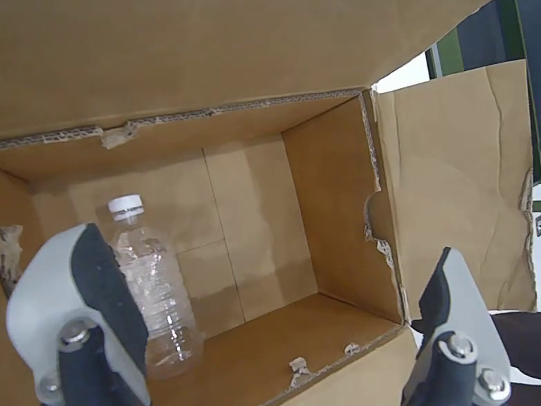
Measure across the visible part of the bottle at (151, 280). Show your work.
Real span: about 18.6 cm
Edges: (124, 195), (181, 373)
Span in pixels = sqrt((181 - 124)^2 + (373 - 195)^2) = 187 px
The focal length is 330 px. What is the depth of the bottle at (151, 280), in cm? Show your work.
Depth = focal length * real span / span in pixels = 330 * 18.6 / 187 = 32.8 cm
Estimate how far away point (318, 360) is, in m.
0.31
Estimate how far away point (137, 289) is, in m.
0.32
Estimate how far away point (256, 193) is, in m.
0.42
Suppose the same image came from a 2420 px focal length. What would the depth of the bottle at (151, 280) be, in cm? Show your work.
Depth = focal length * real span / span in pixels = 2420 * 18.6 / 187 = 240.7 cm
